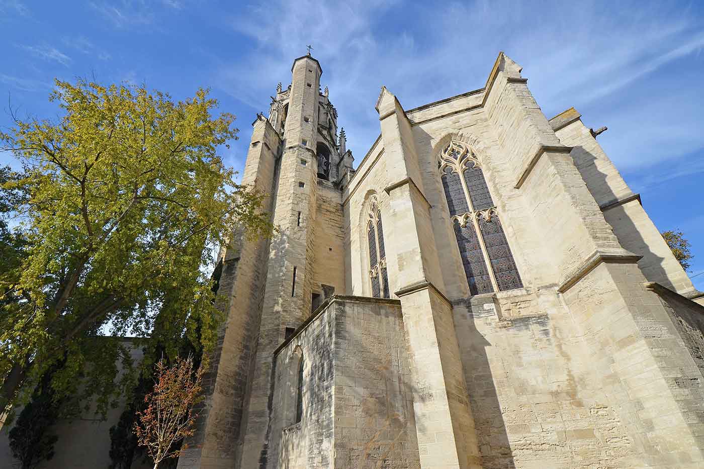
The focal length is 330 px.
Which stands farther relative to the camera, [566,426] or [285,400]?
[285,400]

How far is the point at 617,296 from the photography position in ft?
18.7

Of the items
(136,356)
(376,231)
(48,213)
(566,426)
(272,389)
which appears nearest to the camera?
(566,426)

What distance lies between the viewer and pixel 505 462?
5859 millimetres

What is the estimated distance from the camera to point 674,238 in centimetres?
1530

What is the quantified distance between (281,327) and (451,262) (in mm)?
5272

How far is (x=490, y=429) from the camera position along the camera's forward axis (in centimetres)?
617

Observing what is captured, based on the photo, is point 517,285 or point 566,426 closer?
point 566,426

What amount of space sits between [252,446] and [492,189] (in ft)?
29.9

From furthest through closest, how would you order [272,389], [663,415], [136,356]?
[136,356]
[272,389]
[663,415]

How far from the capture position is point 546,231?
25.4 feet

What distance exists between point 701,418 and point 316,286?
9799mm

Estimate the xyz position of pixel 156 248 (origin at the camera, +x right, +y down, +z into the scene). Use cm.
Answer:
(-519, 37, 884)

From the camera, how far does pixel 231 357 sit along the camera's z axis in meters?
9.28

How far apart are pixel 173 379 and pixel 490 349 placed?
23.9ft

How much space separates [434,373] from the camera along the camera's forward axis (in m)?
5.95

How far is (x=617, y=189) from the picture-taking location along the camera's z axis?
32.3ft

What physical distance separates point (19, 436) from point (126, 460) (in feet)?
12.0

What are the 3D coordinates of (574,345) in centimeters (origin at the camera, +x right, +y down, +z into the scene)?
(432, 215, 646)

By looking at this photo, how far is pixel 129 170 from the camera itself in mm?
7570

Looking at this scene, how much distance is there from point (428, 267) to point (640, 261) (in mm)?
5784

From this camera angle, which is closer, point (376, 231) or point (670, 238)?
point (376, 231)

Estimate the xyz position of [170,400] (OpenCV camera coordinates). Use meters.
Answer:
(-4.07, 3.74, 7.48)
